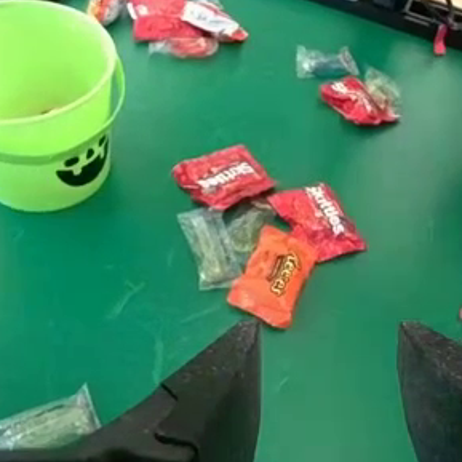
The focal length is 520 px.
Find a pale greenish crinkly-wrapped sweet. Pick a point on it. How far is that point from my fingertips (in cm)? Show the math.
Where the fingertips would meet: at (332, 344), depth ≈ 11.0 cm
Pale greenish crinkly-wrapped sweet: at (203, 226), depth ≈ 44.2 cm
Ahead = object depth - fingertip depth = 44.2 - 11.0 = 33.2 cm
Right of the fingertips ≈ -7.9 cm
Down from the fingertips ≈ -4.2 cm
Straight-line distance = sqrt(ahead^2 + right^2 + down^2) = sqrt(33.2^2 + (-7.9)^2 + (-4.2)^2) = 34.4 cm
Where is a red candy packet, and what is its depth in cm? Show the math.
Location: (306, 207)
Opposite edges: (296, 190), (338, 254)
Size in pixels = sqrt((338 - 296)^2 + (254 - 190)^2) = 77 px
Real size ≈ 7.2 cm
Distance from the camera = focal length * real size / size in pixels = 520 * 7.2 / 77 = 48.6 cm
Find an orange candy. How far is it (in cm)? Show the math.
Location: (282, 262)
Opposite edges: (249, 264), (299, 289)
Size in pixels = sqrt((299 - 249)^2 + (289 - 264)^2) = 56 px
Real size ≈ 4.6 cm
Distance from the camera = focal length * real size / size in pixels = 520 * 4.6 / 56 = 42.7 cm
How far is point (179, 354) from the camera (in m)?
0.390
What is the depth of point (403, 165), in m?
0.539
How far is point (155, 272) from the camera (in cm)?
42.6
